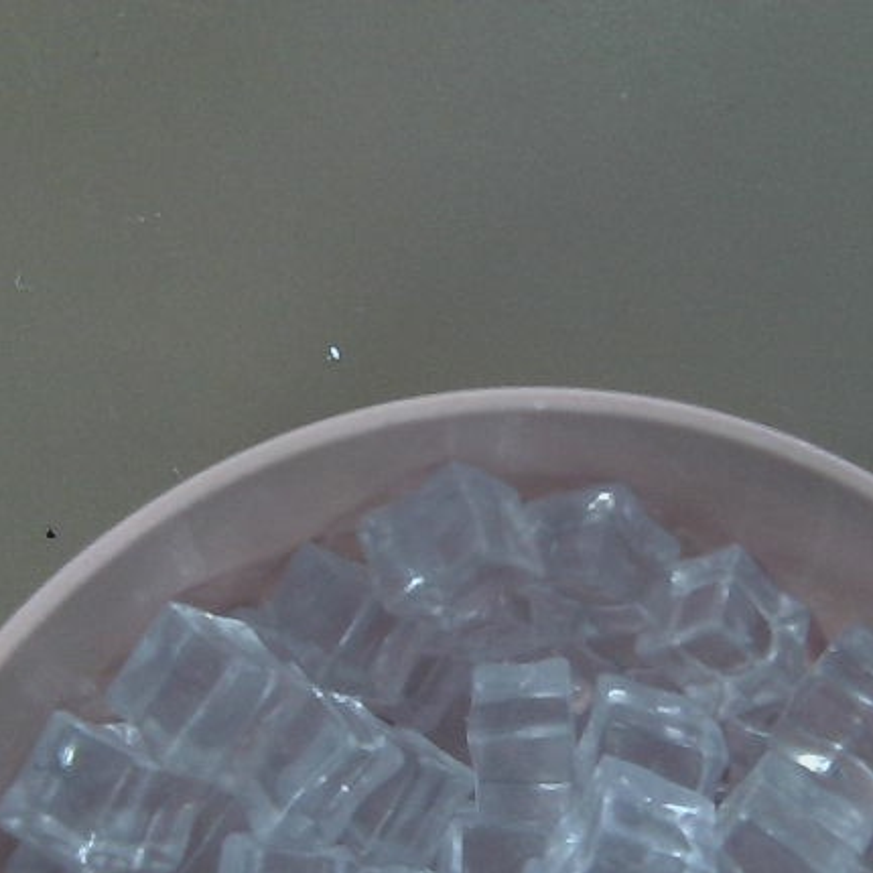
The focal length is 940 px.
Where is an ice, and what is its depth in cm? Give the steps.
Location: (90, 800)
Edge pixels: (29, 762), (183, 849)
Span in the image = √((183 − 29)² + (849 − 762)²) = 177 px
True span ≈ 3.1 cm
Distance from the camera = focal length × true span ÷ span in the image = 940 × 3.1 ÷ 177 = 16.5 cm
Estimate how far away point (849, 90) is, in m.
0.26
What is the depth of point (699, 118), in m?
0.25
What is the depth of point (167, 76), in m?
0.24
